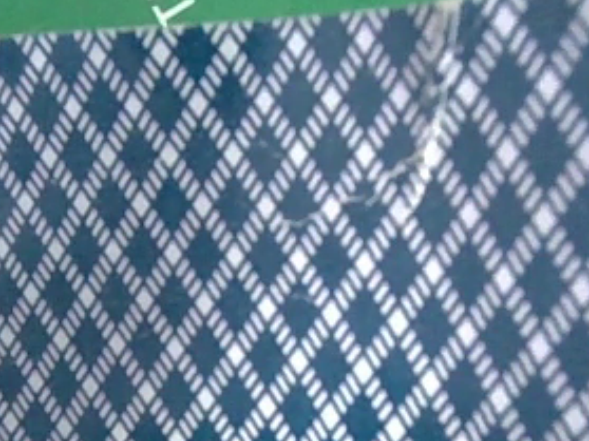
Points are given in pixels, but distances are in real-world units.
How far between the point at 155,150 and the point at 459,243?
2.1 cm

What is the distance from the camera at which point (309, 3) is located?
212mm

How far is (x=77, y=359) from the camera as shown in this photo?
58 mm

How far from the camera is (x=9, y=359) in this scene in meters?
0.059

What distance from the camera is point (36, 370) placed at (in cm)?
5.9

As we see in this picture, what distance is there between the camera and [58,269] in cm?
5.8

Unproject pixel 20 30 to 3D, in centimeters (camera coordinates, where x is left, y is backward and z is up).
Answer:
(7.3, -22.0, 5.1)

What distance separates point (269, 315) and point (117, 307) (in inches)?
0.44

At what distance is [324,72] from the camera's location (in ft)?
0.175

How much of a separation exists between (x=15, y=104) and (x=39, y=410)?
22mm

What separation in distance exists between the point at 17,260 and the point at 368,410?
1.07 inches

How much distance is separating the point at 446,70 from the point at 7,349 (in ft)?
0.119

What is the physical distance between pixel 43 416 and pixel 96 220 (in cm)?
1.5

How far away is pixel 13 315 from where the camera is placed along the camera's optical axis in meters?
0.059

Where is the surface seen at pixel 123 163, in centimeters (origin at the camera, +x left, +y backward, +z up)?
(1.2, -5.7, 0.4)

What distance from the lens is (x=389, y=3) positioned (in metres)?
0.210

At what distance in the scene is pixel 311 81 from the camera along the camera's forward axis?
5.4 centimetres

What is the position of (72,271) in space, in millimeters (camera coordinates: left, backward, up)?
(16, -58, -4)
